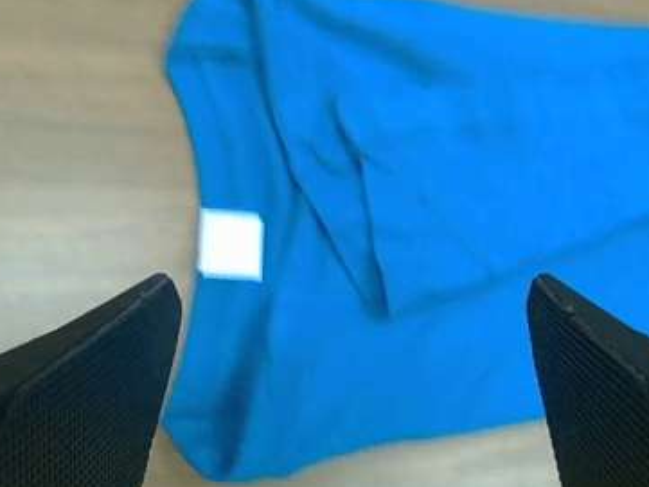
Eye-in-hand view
To pick up the white label, how wide is it across, in centimetres?
Answer: around 2.5 cm
Please identify which of the shirt and the white label is nearest the camera.
Answer: the white label
